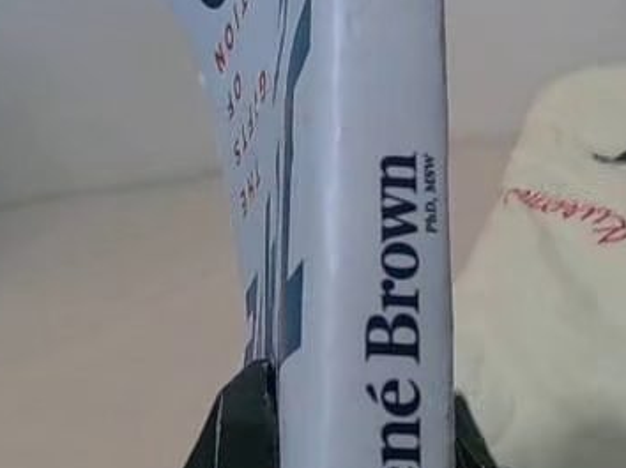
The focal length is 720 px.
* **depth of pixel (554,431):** 0.426m.
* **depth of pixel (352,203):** 0.066m.
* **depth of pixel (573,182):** 0.667m.
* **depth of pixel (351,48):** 0.069m.
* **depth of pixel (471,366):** 0.494m.
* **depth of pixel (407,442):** 0.062m.
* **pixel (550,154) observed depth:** 0.727m.
